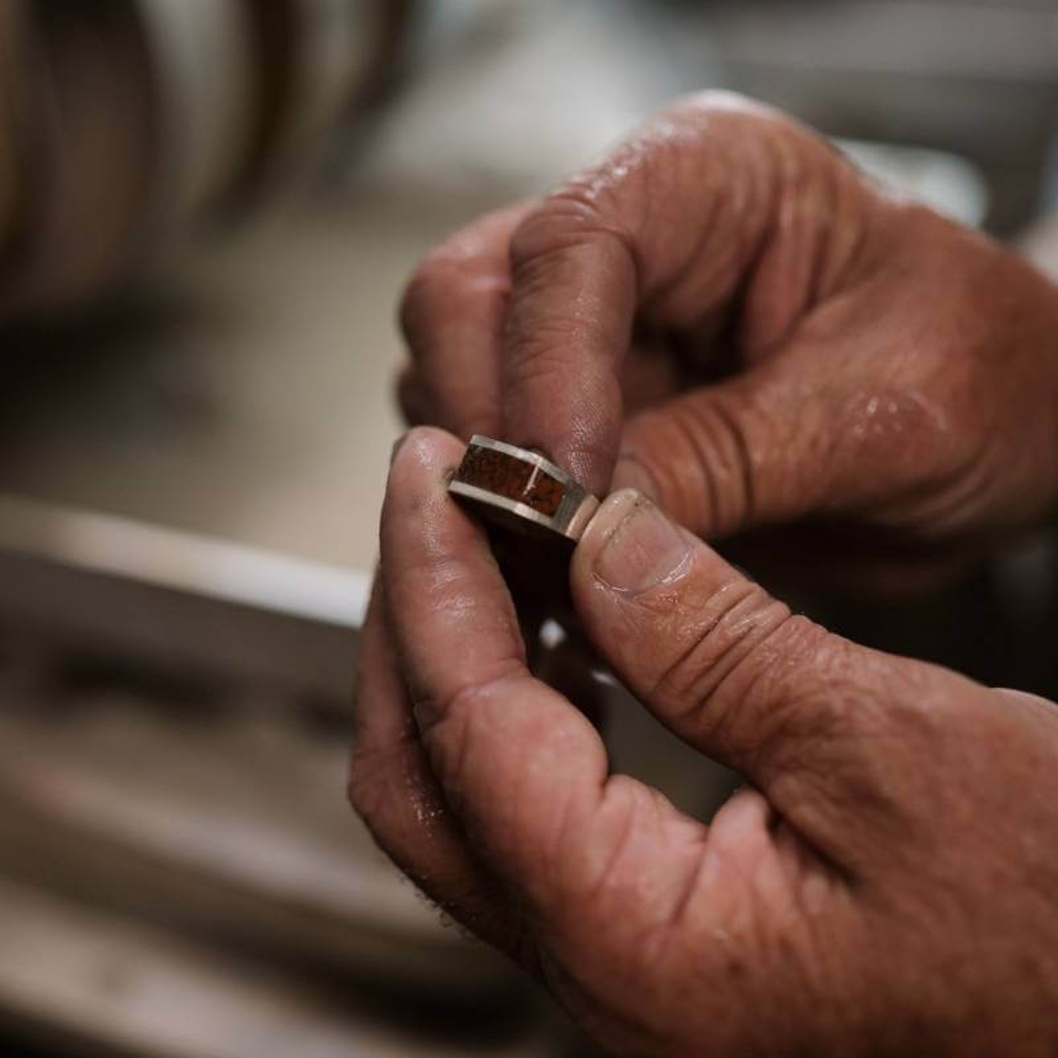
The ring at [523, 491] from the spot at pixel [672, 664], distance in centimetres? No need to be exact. 4
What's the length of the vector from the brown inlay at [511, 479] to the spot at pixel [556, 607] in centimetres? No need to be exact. 5
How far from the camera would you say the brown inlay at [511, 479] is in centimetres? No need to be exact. 26
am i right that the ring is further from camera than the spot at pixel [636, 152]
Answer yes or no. no
